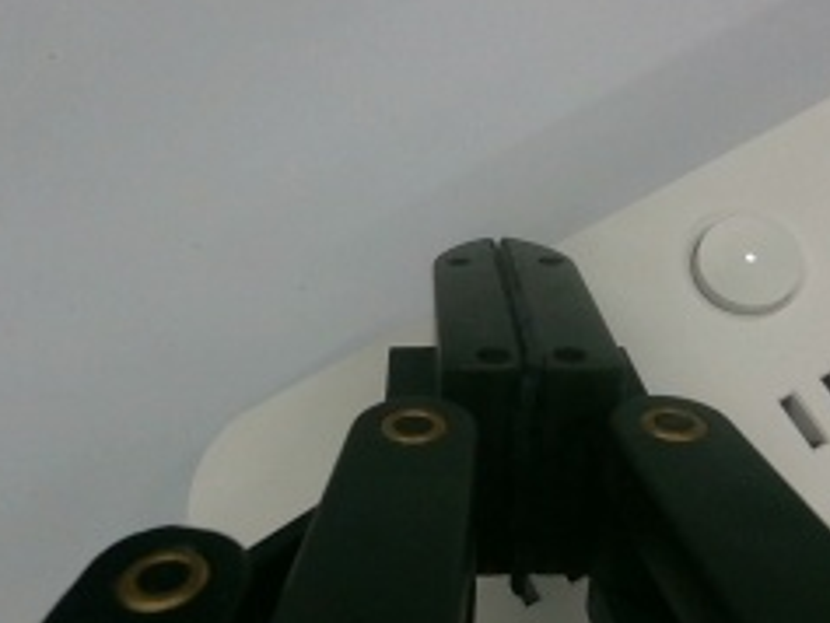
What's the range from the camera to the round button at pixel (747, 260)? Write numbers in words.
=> eleven centimetres
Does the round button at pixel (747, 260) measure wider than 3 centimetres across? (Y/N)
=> N
